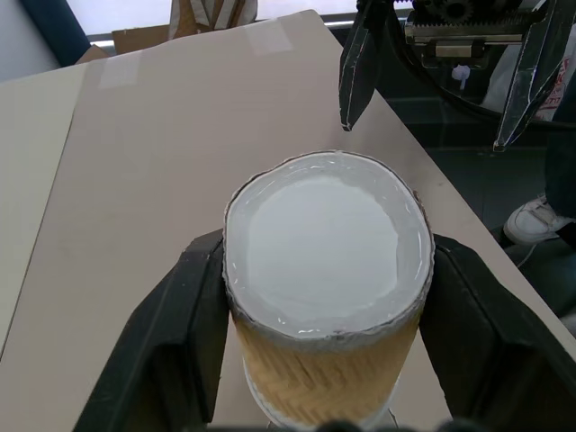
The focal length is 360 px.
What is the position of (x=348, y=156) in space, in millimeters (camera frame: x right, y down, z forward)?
(17, -17, 99)

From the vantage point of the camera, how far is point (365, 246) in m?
0.082

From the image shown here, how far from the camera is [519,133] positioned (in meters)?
0.133

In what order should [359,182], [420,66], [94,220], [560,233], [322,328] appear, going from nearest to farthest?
[322,328], [359,182], [420,66], [94,220], [560,233]

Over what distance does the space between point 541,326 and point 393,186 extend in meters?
0.044

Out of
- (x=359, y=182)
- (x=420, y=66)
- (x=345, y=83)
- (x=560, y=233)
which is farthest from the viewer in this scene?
(x=560, y=233)

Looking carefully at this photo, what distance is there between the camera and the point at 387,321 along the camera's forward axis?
0.069m

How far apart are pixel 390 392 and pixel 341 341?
44 millimetres

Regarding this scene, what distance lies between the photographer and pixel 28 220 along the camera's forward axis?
369 millimetres

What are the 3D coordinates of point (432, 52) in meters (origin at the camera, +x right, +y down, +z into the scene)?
(0.083, -0.094, 0.203)

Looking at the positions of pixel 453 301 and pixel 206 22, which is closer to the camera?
pixel 453 301

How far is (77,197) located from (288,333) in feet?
1.279

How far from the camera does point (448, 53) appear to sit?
197 millimetres

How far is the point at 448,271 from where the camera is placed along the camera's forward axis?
0.249 feet

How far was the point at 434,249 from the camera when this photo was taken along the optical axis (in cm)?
8.1

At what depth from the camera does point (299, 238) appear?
8.4 centimetres

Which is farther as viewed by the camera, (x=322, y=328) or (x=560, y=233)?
(x=560, y=233)

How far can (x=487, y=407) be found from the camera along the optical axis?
2.59 inches

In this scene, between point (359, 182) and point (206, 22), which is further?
point (206, 22)

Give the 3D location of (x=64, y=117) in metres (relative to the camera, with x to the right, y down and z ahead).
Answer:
(-0.318, -0.141, 0.501)

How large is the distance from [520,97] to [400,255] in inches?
3.81

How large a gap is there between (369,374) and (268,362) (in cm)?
2.3
